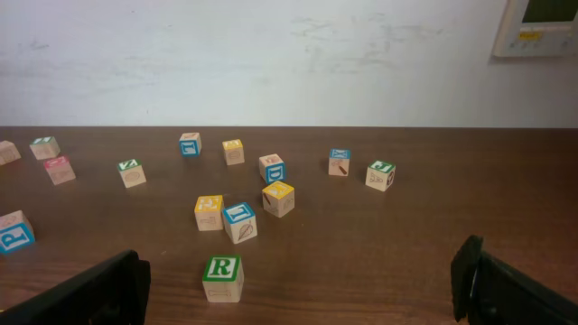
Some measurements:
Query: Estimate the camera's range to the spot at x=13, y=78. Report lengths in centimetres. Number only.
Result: 62.3
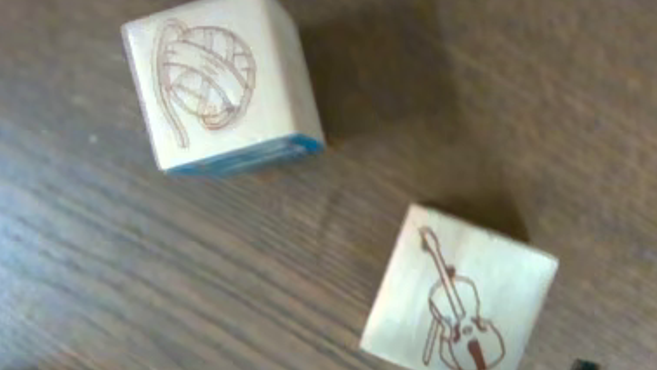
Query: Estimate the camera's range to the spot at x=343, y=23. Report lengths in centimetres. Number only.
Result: 14.2
